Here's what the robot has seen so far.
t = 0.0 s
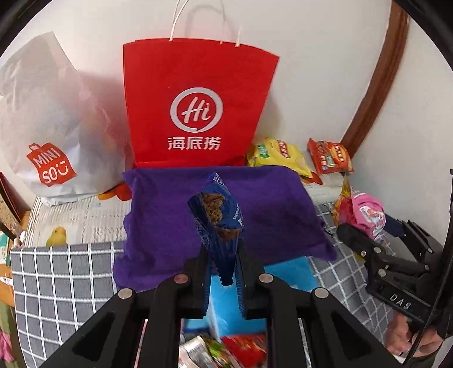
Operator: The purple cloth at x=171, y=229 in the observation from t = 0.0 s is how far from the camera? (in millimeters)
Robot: 290
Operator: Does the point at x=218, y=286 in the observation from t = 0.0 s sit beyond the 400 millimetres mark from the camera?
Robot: no
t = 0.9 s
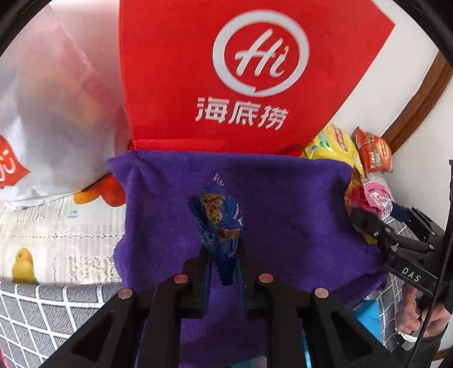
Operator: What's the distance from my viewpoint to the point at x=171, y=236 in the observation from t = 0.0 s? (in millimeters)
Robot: 279
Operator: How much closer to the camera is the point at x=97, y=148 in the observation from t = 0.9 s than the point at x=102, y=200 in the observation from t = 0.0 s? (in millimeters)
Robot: 144
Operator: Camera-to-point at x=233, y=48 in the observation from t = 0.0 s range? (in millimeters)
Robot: 207
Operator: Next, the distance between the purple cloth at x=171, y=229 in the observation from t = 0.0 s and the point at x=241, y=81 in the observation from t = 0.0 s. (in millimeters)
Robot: 266
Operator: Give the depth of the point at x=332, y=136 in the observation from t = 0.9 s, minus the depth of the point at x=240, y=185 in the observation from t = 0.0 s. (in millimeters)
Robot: -89
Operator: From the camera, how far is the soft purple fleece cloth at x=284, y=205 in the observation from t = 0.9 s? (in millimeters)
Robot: 228
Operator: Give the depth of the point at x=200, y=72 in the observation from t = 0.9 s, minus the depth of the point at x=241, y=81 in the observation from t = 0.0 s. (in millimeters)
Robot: -125
